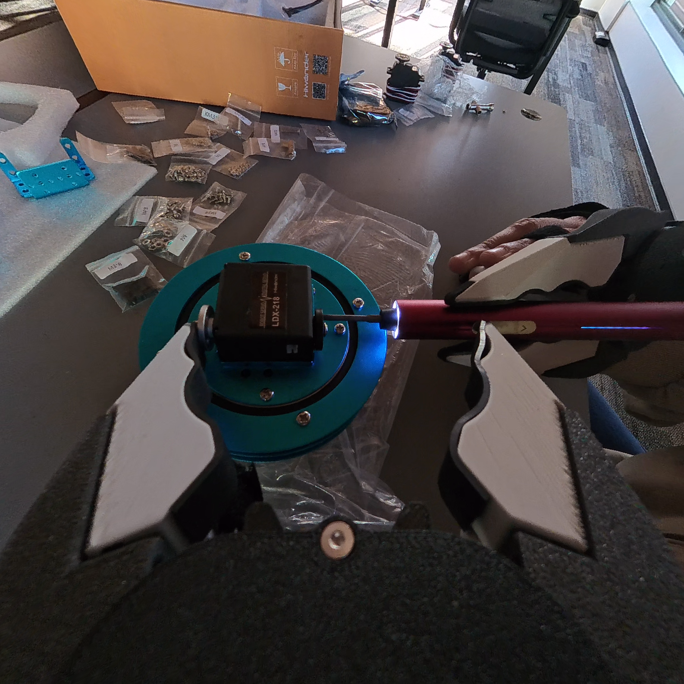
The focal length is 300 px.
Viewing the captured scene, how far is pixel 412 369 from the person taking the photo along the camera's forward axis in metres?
0.238

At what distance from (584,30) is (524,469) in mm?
6107

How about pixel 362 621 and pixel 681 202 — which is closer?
pixel 362 621

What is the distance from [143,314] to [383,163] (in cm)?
31.5

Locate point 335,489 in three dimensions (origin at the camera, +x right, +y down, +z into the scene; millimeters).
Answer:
(-4, 93, 187)

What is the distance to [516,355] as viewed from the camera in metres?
0.104

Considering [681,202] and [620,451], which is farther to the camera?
[681,202]

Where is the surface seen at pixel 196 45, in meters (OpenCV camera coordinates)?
(-0.156, -0.320, 0.329)

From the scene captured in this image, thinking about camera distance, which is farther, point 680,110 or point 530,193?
point 680,110

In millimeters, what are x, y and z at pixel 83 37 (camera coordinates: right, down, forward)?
(-272, -320, 321)

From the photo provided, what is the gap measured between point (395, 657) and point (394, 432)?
17.5 cm

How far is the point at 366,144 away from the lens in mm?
387

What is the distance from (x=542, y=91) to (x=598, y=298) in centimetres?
356.4

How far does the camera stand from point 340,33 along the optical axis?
323 mm

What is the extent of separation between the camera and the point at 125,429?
0.076 m

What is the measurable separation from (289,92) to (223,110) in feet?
0.271

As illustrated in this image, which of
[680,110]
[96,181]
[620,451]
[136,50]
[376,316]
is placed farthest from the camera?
[680,110]

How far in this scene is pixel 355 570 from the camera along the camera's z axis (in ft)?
0.156

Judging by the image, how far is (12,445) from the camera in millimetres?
175

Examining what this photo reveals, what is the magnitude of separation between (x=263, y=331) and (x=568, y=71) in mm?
4437

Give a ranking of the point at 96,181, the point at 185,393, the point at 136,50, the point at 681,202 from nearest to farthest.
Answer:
the point at 185,393 → the point at 96,181 → the point at 136,50 → the point at 681,202

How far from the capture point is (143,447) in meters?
0.071

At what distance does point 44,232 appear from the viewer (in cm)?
24.8
